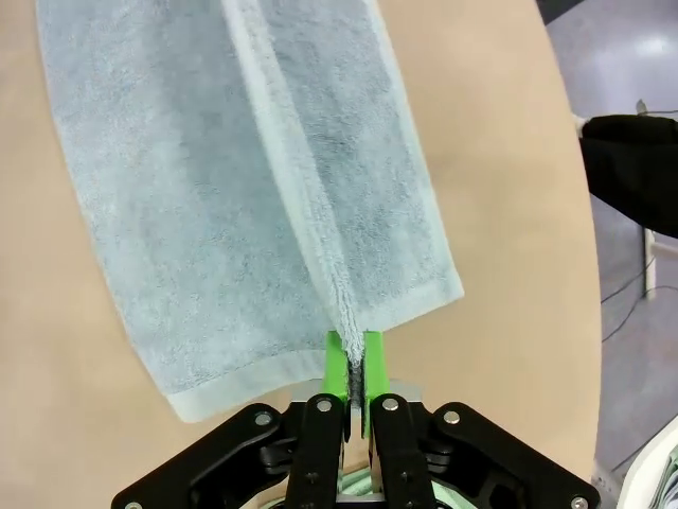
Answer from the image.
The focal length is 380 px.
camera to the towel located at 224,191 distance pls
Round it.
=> Approximately 7 in.
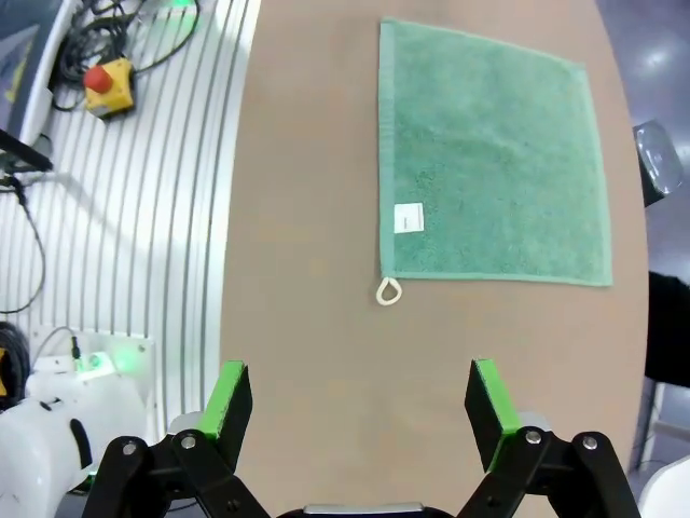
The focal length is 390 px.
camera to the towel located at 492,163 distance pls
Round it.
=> Approximately 18 in.
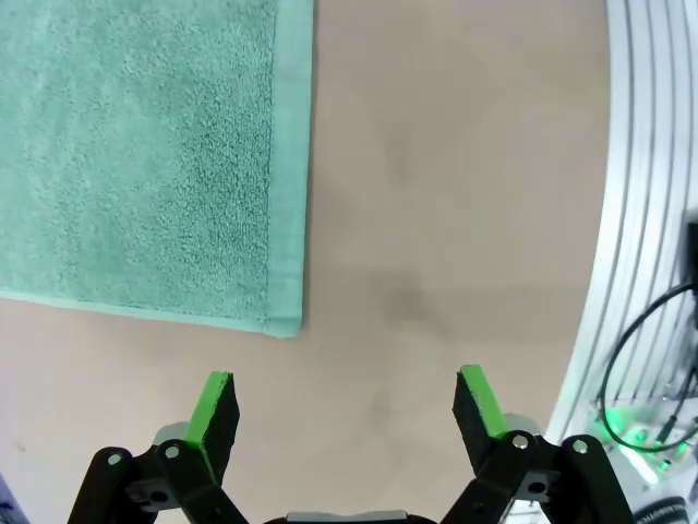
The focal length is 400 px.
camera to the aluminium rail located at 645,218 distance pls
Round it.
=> Approximately 12 in.
